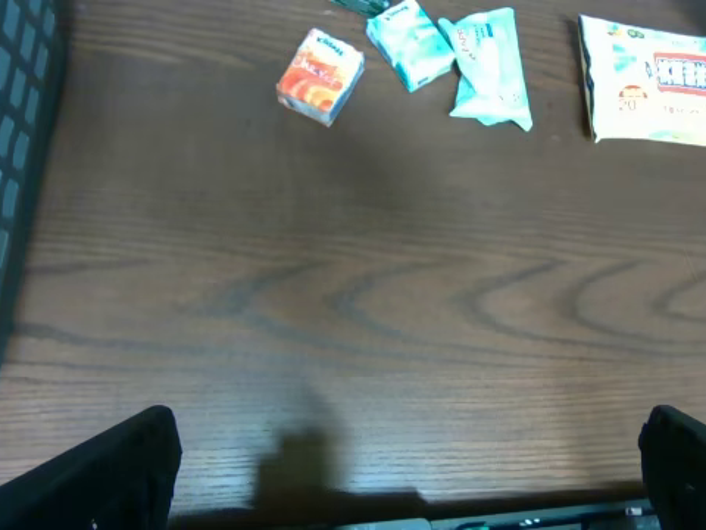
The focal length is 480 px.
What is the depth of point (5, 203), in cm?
33.9
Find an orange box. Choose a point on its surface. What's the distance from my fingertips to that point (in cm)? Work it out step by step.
Where the fingertips would meet: pixel (399, 435), depth ~ 9.5 cm
Orange box: pixel (324, 71), depth ~ 41.8 cm
Ahead = object depth - fingertip depth = 41.8 - 9.5 = 32.3 cm
Right of the fingertips ~ -6.9 cm
Down from the fingertips ~ -20.5 cm
Straight-line distance = sqrt(ahead**2 + right**2 + down**2) = sqrt(32.3**2 + (-6.9)**2 + (-20.5)**2) = 38.9 cm
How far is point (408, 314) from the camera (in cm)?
41.6
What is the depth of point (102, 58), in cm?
41.2
